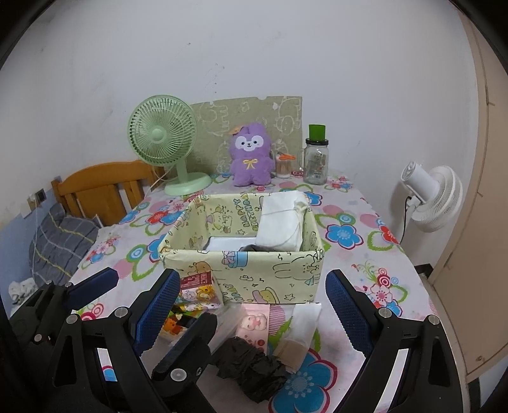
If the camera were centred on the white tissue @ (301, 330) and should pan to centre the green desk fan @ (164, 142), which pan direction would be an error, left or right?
right
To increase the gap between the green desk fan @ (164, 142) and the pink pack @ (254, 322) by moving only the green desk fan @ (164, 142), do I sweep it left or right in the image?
left
